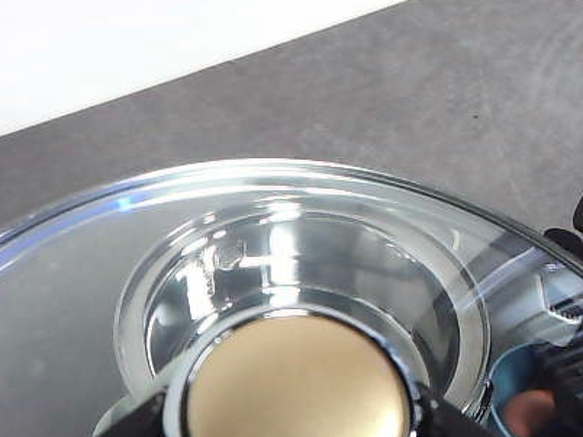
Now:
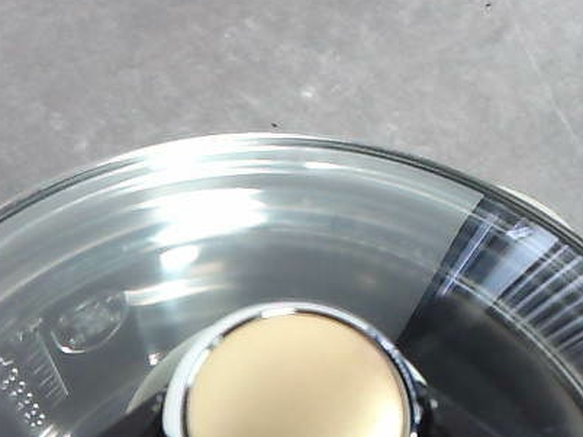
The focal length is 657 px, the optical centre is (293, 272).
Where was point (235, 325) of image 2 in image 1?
moved
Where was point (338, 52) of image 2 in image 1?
[372, 144]
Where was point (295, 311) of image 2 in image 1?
moved
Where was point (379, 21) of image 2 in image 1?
[401, 126]
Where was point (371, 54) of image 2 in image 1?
[393, 146]
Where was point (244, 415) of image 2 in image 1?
moved
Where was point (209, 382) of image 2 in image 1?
moved
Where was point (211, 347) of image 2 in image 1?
moved
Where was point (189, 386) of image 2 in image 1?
moved
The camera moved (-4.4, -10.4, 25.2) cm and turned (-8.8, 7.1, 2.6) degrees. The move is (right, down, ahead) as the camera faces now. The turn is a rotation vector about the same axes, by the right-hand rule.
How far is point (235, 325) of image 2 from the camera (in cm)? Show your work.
In image 1: it moved, so can't triangulate
Depth ≈ 11.5 cm
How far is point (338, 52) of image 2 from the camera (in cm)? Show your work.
In image 1: (372, 144)
Lens distortion: small
With the camera's turn undone = (372, 144) rotated by (8.8, -7.1, -2.6) degrees = (283, 35)
Disparity in x = 283 − 338 = -55 px
Pixels from centre = 283 − 293 = -10 px
Depth = (focal length × move right − pixels from centre × move ahead) ÷ disparity = (657 × (-4.4) − (-10) × 25.2) ÷ (-55) = (-2890.8 − (-252)) ÷ (-55) = -2638.8 ÷ (-55) = 48.0 cm
